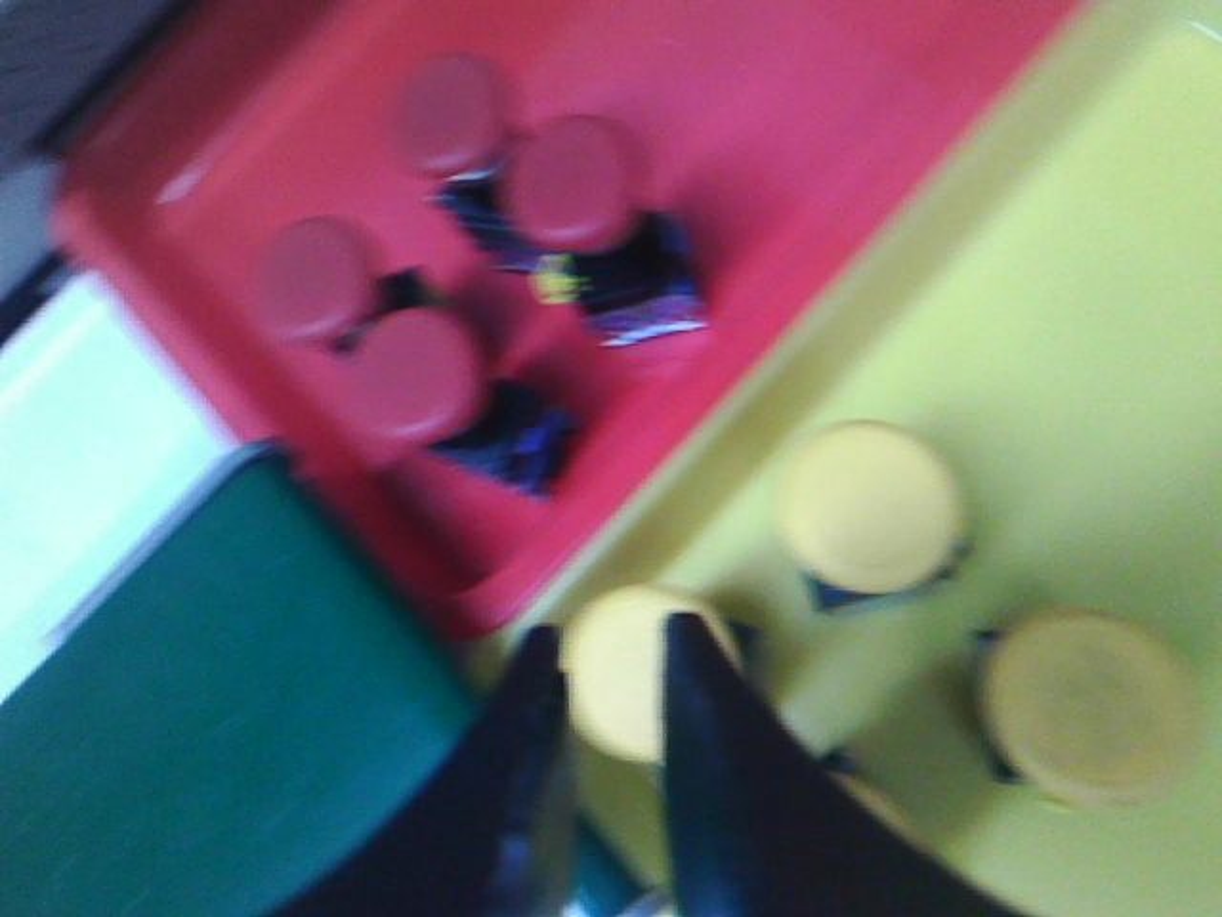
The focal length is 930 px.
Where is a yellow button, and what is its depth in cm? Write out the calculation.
Location: (871, 514)
Edge pixels: (776, 508), (963, 508)
Size in pixels = 963 - 776 = 187 px
Actual size ~ 3.8 cm
Distance from the camera = focal length * actual size / size in pixels = 930 * 3.8 / 187 = 18.9 cm
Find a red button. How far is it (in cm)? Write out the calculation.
Location: (422, 386)
Edge pixels: (416, 441), (426, 306)
Size in pixels = sqrt((426 - 416)**2 + (441 - 306)**2) = 135 px
Actual size ~ 3.4 cm
Distance from the camera = focal length * actual size / size in pixels = 930 * 3.4 / 135 = 23.4 cm
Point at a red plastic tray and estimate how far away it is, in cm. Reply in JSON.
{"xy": [787, 119], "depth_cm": 31.5}
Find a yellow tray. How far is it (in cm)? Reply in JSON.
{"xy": [1028, 319], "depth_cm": 27.4}
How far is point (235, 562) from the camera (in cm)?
24.0
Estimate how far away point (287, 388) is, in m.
0.324
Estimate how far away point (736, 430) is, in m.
0.278
